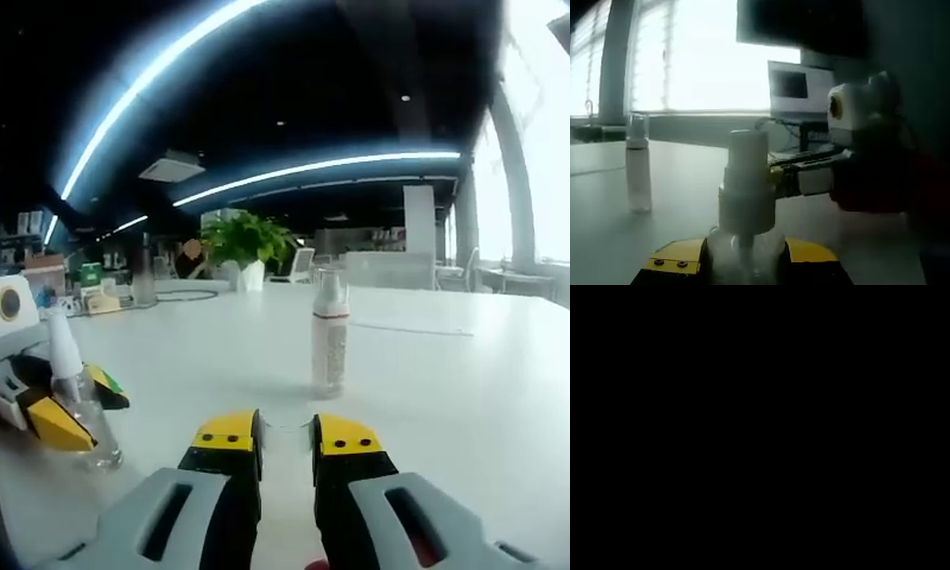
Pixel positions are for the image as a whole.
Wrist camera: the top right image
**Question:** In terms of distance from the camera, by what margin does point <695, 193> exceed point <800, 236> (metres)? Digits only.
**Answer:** 0.13

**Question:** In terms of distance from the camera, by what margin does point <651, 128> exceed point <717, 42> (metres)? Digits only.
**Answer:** 0.34

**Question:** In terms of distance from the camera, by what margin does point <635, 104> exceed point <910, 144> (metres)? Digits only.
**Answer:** 1.81

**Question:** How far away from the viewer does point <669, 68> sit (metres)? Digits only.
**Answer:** 1.76

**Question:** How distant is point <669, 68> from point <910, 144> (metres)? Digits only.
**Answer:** 1.91

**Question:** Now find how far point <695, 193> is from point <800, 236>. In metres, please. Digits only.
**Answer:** 0.19

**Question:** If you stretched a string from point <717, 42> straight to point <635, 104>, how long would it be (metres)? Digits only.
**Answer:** 1.09

